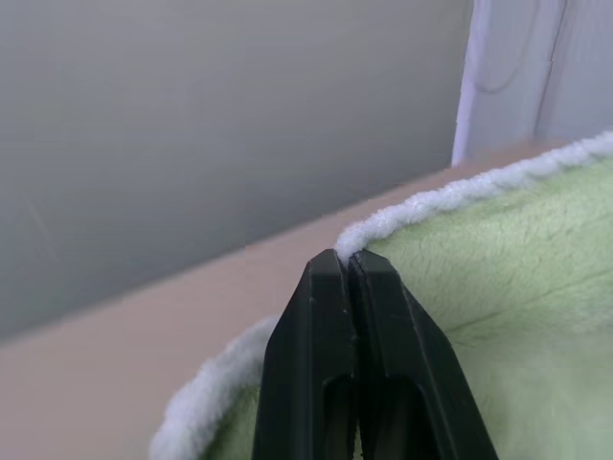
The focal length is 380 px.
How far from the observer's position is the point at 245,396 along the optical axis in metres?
0.076

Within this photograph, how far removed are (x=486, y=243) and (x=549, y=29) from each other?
0.896 m

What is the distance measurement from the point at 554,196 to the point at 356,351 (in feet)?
0.252

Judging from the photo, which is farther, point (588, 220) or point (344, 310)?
point (588, 220)

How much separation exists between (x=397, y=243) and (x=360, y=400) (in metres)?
0.044

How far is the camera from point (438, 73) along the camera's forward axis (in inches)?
34.36

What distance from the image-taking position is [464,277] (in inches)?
4.07

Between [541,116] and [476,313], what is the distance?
90.5 centimetres

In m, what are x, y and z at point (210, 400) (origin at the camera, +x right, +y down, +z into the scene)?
(-0.019, 0.034, 0.075)

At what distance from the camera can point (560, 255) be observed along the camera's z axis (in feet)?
0.353

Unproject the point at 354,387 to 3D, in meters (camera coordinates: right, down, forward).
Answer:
(0.008, 0.025, 0.060)

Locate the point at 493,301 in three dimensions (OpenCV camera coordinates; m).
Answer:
(0.054, 0.020, 0.108)

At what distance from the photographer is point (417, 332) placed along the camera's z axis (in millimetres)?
65

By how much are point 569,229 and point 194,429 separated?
0.356 ft

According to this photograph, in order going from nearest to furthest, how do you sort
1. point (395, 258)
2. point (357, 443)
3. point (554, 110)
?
point (357, 443), point (395, 258), point (554, 110)

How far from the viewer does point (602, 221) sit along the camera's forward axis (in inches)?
4.19

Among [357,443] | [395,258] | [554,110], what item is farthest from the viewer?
[554,110]

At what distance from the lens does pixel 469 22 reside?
0.859 m

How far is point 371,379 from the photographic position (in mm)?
63

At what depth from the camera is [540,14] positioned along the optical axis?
760mm

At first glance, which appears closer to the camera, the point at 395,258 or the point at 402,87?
the point at 395,258

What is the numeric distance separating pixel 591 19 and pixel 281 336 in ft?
3.098
